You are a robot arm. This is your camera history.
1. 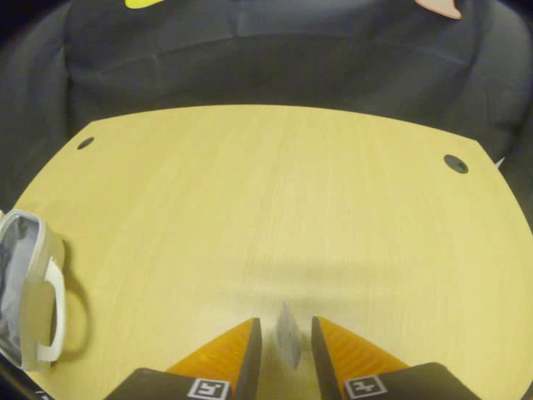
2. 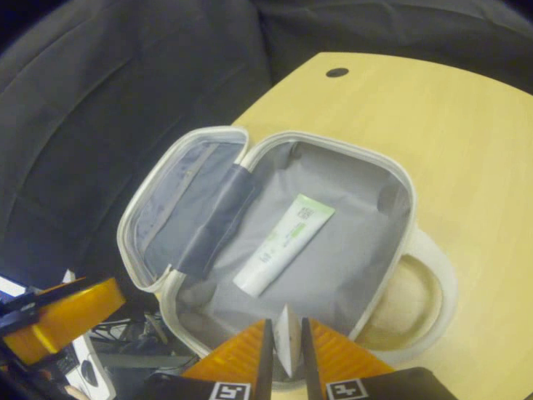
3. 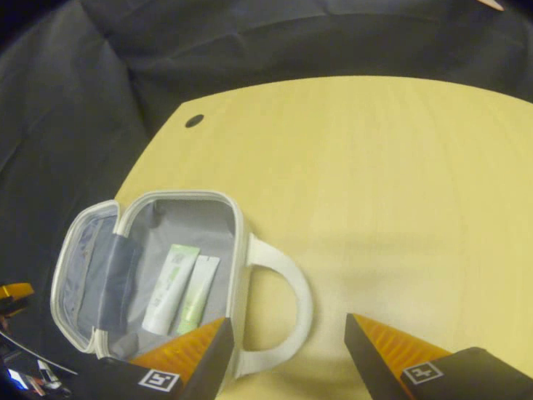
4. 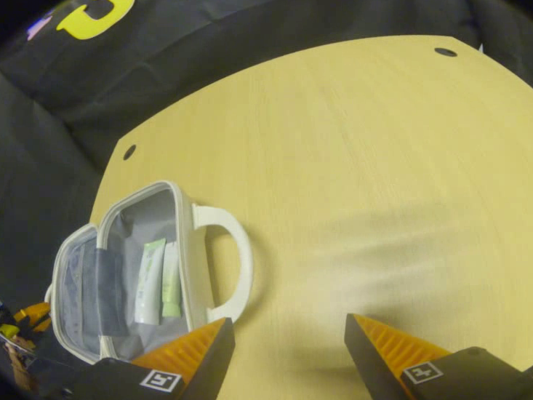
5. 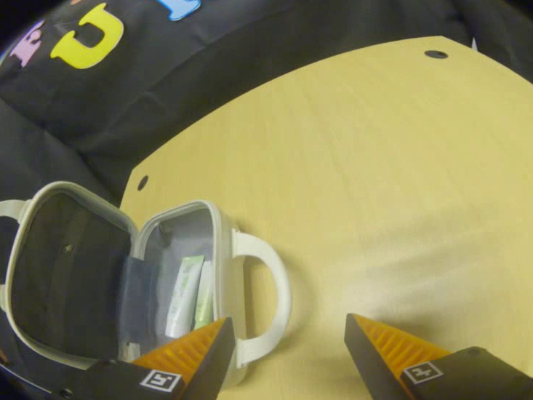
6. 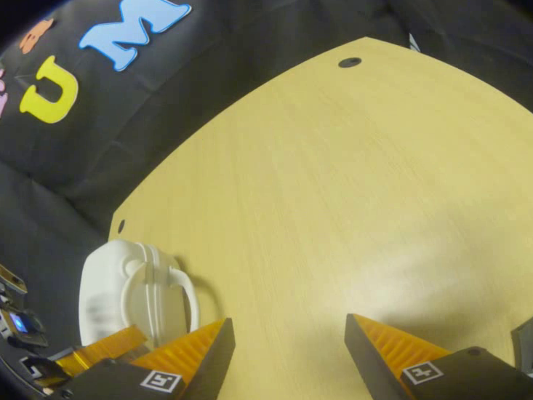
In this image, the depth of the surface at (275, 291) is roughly 10.5 inches.
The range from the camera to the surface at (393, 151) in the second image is 11.0 inches.
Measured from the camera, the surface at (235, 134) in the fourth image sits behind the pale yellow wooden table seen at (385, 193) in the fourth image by 6.4 inches.
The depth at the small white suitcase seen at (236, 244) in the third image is 8.0 inches.
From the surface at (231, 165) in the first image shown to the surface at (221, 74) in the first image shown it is 17.8 inches.
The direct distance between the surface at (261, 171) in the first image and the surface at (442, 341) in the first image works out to 13.2 inches.
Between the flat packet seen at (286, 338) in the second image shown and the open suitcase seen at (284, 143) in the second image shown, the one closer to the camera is the flat packet.
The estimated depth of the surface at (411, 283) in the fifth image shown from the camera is 7.1 inches.
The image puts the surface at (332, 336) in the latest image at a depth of 7.8 inches.
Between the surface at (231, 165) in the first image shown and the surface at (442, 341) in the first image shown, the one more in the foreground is the surface at (442, 341) in the first image shown.
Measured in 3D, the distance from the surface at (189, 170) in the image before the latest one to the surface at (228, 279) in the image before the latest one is 14.3 inches.
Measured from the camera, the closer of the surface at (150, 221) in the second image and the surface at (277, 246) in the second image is the surface at (277, 246) in the second image.
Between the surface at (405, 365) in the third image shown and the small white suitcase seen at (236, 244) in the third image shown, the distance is 6.7 inches.
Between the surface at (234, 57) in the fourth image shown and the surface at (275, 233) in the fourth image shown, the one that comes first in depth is the surface at (275, 233) in the fourth image shown.
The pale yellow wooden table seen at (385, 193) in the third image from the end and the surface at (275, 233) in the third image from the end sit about 5.4 inches from each other.
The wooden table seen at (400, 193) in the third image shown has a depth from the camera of 10.1 inches.
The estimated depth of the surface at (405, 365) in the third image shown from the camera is 2.5 inches.
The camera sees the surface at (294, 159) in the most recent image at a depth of 14.4 inches.
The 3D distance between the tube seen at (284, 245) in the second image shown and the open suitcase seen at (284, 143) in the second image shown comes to 5.6 inches.
